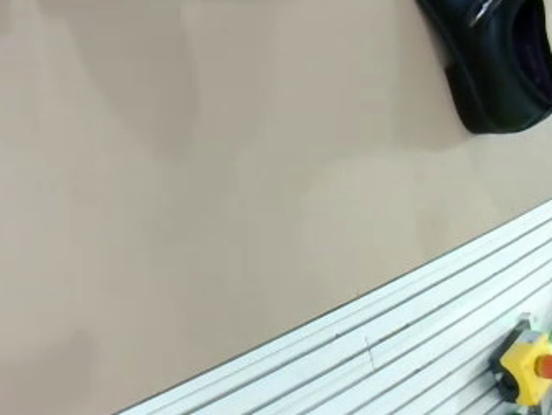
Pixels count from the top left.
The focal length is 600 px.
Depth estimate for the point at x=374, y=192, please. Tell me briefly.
About 19.4 inches.
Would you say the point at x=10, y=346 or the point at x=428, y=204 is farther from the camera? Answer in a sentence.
The more distant is the point at x=428, y=204.
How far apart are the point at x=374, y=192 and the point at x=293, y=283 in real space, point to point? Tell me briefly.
4.3 inches
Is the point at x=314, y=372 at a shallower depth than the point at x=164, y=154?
no
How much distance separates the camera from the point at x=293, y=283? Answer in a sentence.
It's about 17.4 inches away.
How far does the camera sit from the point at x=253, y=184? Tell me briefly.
Approximately 16.9 inches.
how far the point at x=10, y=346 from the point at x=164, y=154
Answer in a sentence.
It's about 6.2 inches.
